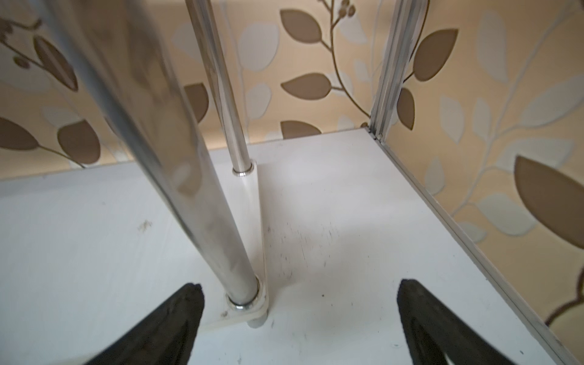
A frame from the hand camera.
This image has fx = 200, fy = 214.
Input: Checking: how far is the spot at pixel (x=425, y=230) from my camera right now?
Output: approximately 30.0 cm
Input: Checking: how far is the spot at pixel (x=420, y=204) from my camera right now?
Output: approximately 33.2 cm
Input: Checking: how far is the spot at pixel (x=473, y=139) from my camera right now?
Output: approximately 30.9 cm
